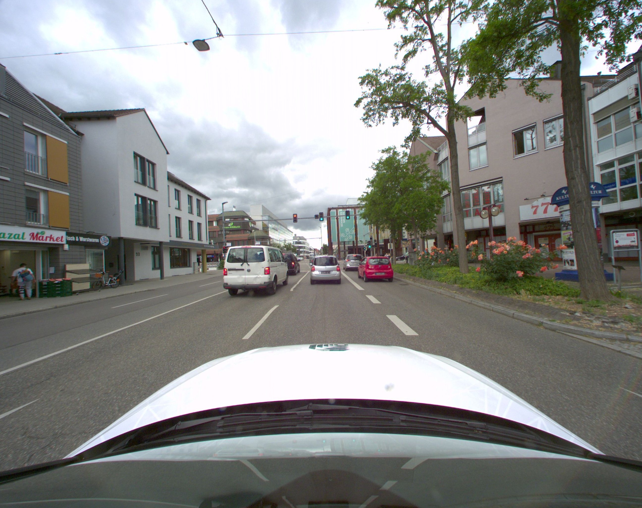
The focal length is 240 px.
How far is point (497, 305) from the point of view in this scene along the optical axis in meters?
6.35

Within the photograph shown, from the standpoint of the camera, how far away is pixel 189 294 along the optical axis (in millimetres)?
10915

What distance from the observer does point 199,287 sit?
14216 mm

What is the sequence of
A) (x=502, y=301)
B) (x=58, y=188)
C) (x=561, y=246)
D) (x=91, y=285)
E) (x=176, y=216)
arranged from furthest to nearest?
1. (x=176, y=216)
2. (x=91, y=285)
3. (x=58, y=188)
4. (x=561, y=246)
5. (x=502, y=301)

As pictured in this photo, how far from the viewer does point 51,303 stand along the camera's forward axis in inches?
405

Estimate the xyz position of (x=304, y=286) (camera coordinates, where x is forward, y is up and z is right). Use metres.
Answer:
(12.16, -1.67, -1.05)

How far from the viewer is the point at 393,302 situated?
25.1 feet

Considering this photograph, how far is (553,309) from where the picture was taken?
5162 mm

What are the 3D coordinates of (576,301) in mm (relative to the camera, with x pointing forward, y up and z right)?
(5880, -1169, 6151)

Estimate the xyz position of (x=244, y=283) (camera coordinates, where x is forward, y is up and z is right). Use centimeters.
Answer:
(897, -114, -301)

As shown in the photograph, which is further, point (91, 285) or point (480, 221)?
point (480, 221)

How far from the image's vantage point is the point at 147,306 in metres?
8.36

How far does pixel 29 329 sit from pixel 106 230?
43.4 ft

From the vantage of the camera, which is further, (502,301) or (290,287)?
(290,287)

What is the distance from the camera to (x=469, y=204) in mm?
22250

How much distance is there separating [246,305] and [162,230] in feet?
59.0

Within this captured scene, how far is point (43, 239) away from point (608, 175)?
33.2 meters

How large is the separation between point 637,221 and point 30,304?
35.4 metres

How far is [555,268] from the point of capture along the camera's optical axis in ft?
25.3

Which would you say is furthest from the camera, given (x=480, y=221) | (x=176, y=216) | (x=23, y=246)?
(x=176, y=216)

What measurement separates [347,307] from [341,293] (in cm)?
289

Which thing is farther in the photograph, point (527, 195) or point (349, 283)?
point (527, 195)

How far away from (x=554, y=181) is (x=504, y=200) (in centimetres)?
312
